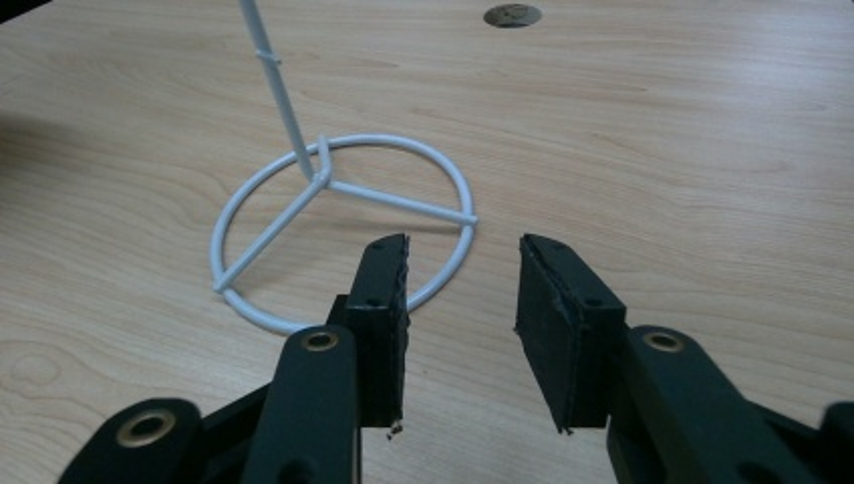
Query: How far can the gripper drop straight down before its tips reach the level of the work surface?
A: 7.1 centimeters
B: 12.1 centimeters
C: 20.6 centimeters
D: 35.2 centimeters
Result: A
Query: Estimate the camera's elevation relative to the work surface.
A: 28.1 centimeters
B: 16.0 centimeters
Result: B
